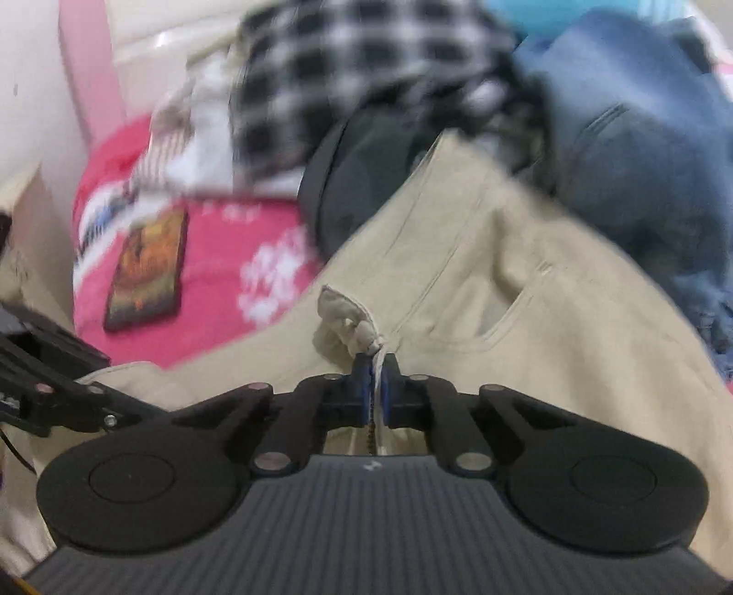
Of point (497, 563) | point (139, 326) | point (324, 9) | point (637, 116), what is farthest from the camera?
point (324, 9)

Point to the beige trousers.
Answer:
[527, 321]

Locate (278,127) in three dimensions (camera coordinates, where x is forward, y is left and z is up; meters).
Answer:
(0.300, 0.088, 0.151)

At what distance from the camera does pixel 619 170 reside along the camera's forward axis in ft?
0.58

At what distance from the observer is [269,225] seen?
0.994 feet

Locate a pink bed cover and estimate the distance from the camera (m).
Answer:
(216, 275), 0.258 m

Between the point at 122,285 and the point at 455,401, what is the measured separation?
29.5 centimetres

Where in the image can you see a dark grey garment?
[348,183]

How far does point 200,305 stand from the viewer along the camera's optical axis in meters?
0.24

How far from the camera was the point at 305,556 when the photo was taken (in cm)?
3.7

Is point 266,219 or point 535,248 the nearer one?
point 535,248

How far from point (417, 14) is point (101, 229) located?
1.473 feet

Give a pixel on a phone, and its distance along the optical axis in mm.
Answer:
(147, 270), 262 mm

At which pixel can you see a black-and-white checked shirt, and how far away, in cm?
[321,78], 28.3 cm

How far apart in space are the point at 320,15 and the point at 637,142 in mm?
313

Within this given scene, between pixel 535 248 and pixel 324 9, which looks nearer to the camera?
pixel 535 248

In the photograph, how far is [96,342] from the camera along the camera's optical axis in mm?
217

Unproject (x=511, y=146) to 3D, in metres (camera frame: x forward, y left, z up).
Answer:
(0.258, -0.119, 0.117)

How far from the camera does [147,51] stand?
0.57 meters

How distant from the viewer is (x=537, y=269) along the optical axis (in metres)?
0.21

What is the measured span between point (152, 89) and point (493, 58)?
2.612 feet

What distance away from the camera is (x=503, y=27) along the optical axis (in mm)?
309
